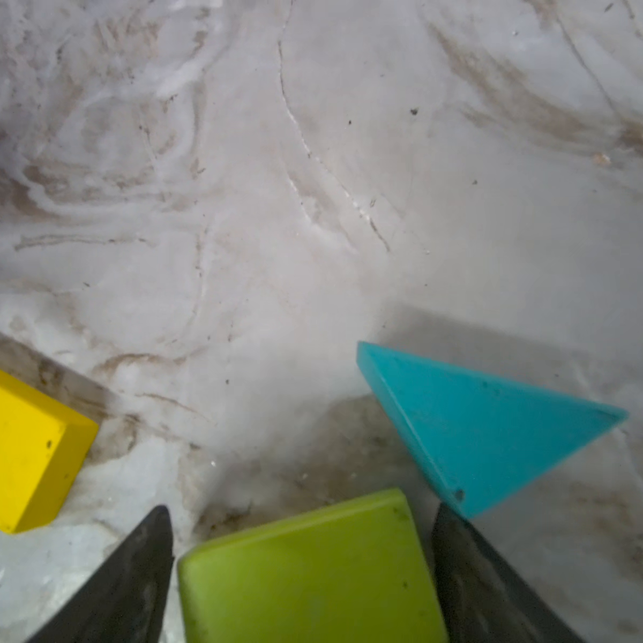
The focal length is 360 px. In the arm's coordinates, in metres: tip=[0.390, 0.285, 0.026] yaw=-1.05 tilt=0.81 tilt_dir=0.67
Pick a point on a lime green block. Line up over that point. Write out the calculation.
Lime green block: at (309, 573)
Where the gripper would land: (306, 524)
Gap right in the image: about 0.002 m
Gap up in the image: about -0.008 m
Image right, in the arm's axes = (cos(yaw), sin(yaw)) = (cos(-1.05), sin(-1.05)) = (0.498, -0.867)
Image up, in the arm's axes = (-sin(yaw), cos(yaw)) = (0.867, 0.498)
Move = gap right * image right + gap up * image up = 0.002 * (0.498, -0.867) + (-0.008) * (0.867, 0.498) = (-0.006, -0.006) m
Target = tip + move = (0.390, 0.285) + (-0.006, -0.006) = (0.384, 0.279) m
Length of the move = sqrt((-0.006)^2 + (-0.006)^2) = 0.008 m
Already lined up (within 0.02 m)? 0.008 < 0.02, so yes
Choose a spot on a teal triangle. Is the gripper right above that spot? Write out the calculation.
Teal triangle: at (477, 421)
Where the gripper would land: (306, 524)
Gap right in the image: about 0.039 m
Gap up in the image: about 0.022 m
Image right, in the arm's axes = (cos(yaw), sin(yaw)) = (cos(-1.05), sin(-1.05)) = (0.498, -0.867)
Image up, in the arm's axes = (-sin(yaw), cos(yaw)) = (0.867, 0.498)
Move = gap right * image right + gap up * image up = 0.039 * (0.498, -0.867) + 0.022 * (0.867, 0.498) = (0.038, -0.023) m
Target = tip + move = (0.390, 0.285) + (0.038, -0.023) = (0.428, 0.262) m
Length of the move = sqrt(0.038^2 + (-0.023)^2) = 0.044 m
Lined up (within 0.02 m)? 0.044 >= 0.02, so no
